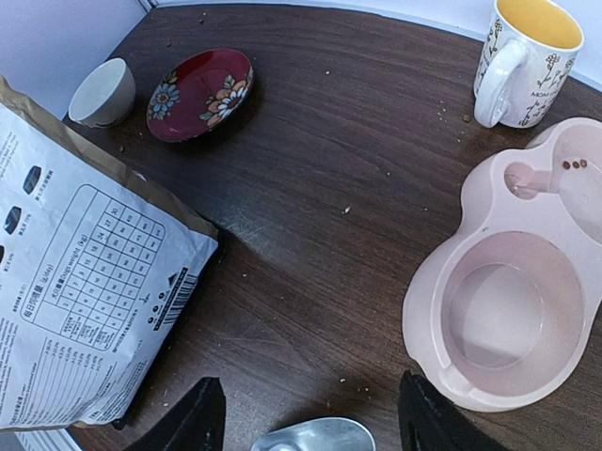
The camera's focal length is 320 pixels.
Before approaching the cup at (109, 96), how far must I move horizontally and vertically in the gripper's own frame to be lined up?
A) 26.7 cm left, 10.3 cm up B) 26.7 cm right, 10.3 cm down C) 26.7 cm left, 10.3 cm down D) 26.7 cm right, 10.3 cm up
A) 26.7 cm left, 10.3 cm up
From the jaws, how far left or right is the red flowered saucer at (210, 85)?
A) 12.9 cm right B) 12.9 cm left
B) 12.9 cm left
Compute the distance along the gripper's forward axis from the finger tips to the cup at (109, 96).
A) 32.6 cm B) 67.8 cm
A) 32.6 cm
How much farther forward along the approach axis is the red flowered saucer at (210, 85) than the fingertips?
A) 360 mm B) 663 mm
A) 360 mm
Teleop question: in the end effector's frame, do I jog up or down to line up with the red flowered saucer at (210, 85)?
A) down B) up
B) up
